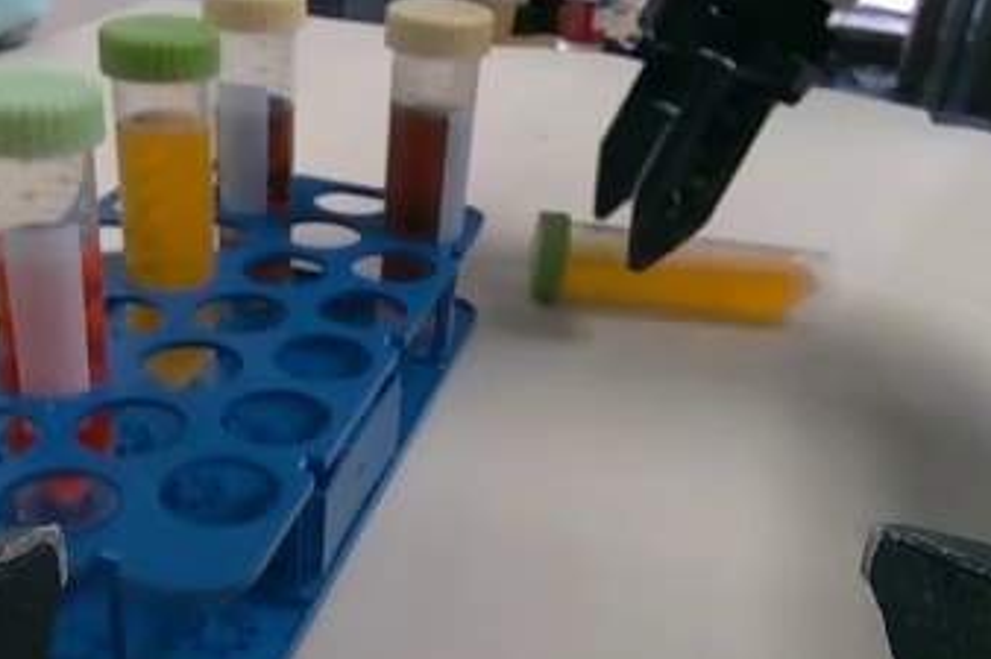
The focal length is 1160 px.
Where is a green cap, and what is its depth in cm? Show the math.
Location: (148, 45)
Opposite edges: (101, 49), (218, 49)
Apparent size = 218 - 101 = 117 px
Physical size ≈ 3.2 cm
Distance from the camera = focal length * physical size / apparent size = 1160 * 3.2 / 117 = 31.7 cm
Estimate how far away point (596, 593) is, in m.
0.308
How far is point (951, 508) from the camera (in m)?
0.355
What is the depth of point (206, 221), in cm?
34.8
